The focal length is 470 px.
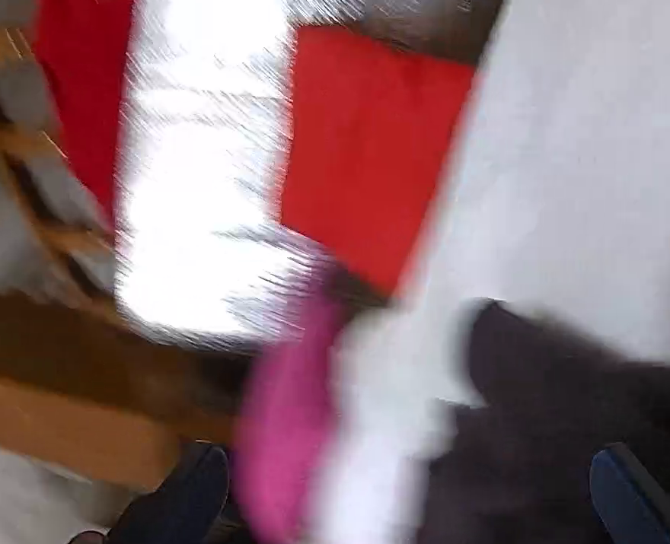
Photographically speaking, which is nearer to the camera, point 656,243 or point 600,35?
point 656,243

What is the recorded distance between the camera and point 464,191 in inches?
19.94

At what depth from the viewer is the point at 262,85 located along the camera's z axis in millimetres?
825

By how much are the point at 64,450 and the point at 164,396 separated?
0.430m

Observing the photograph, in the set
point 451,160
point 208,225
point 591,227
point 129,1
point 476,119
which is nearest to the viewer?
point 591,227

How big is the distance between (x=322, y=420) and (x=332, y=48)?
1.909 feet

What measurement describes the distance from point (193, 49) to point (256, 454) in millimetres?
750

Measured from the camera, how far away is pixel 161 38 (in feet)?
2.499

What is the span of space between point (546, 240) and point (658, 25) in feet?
0.541

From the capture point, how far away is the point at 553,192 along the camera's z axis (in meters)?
0.294

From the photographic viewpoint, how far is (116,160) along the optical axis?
910mm

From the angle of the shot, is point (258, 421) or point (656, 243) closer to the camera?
point (656, 243)

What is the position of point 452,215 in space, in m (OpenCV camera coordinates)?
(0.138, -0.068, 0.543)

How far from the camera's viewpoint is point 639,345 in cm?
18.3

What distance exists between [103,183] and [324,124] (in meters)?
0.532

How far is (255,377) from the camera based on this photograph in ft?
3.837

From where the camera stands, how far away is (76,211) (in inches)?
42.54

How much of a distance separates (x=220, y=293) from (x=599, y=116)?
95.6 centimetres

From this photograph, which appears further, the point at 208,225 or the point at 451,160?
the point at 208,225

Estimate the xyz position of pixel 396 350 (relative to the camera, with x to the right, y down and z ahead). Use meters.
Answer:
(0.086, 0.111, 0.652)

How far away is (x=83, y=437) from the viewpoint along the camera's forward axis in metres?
1.084

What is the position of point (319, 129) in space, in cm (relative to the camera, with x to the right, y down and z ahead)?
(-3.1, -24.4, 78.0)

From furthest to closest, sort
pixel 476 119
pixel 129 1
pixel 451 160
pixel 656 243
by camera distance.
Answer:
pixel 129 1 > pixel 451 160 > pixel 476 119 > pixel 656 243
